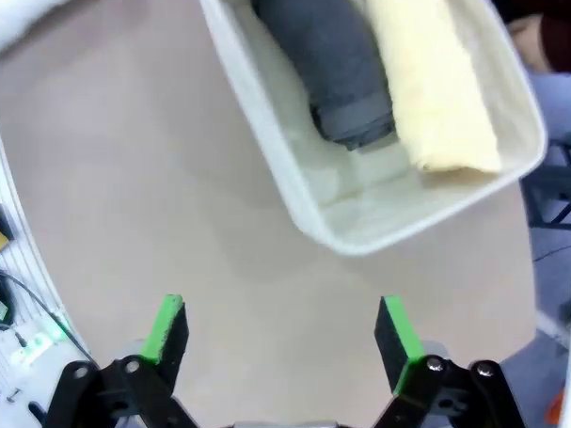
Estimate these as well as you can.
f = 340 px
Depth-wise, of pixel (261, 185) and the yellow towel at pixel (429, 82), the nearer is the yellow towel at pixel (429, 82).
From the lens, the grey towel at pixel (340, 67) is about 26.6 cm away.
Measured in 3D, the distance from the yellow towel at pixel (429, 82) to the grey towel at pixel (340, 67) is 7.5 cm.
